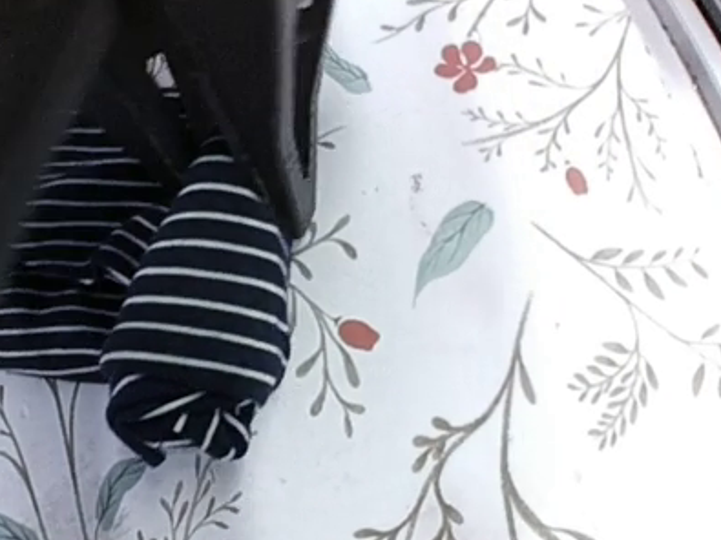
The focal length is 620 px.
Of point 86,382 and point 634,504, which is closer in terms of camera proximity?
point 634,504

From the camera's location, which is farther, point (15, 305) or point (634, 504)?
point (15, 305)

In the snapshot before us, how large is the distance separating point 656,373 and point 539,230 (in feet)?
0.150

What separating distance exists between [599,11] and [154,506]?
194mm

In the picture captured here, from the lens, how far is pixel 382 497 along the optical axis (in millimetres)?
138

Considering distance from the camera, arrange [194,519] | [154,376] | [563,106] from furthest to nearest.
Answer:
[563,106] → [194,519] → [154,376]

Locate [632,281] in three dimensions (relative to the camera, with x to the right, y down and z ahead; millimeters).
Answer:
(68, 3, 145)

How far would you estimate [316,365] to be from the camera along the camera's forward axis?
6.02 inches

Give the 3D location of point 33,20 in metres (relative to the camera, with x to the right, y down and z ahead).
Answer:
(-0.030, -0.024, 0.050)

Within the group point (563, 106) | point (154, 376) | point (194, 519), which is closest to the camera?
point (154, 376)

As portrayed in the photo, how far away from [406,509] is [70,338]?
101mm

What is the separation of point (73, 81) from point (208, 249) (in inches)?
2.85

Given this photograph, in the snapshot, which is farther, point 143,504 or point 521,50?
point 521,50

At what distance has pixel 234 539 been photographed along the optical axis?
0.140m

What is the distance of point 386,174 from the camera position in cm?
16.9

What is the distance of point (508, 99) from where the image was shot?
0.170 meters

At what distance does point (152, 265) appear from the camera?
127 millimetres

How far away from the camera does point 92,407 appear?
0.160 meters

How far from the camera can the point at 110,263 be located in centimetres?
15.8

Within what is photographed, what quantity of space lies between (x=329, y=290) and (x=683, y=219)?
9.5 centimetres

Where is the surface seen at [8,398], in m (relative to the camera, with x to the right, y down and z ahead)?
(-0.107, 0.040, 0.166)

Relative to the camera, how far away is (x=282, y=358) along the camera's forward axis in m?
0.134

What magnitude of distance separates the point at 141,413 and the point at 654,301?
0.121m
